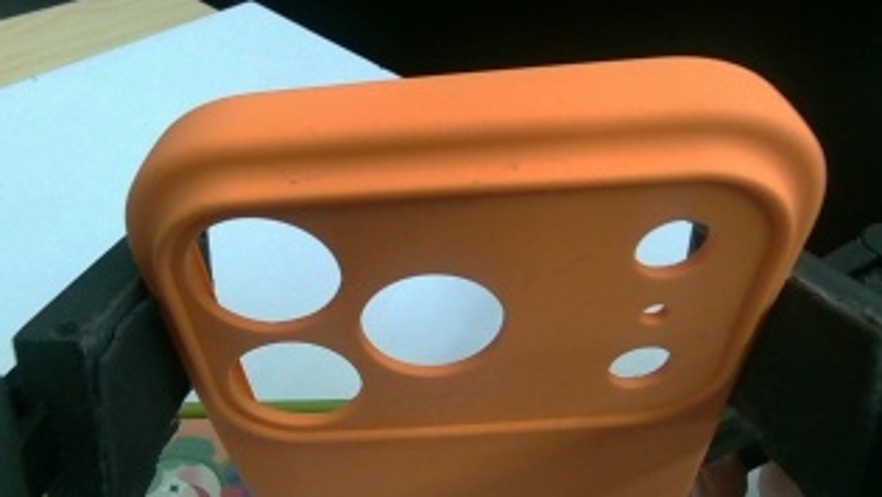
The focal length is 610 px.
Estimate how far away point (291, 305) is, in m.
0.27
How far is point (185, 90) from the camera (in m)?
0.36
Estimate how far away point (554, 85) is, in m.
0.07
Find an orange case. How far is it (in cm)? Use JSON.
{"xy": [498, 177], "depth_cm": 6.1}
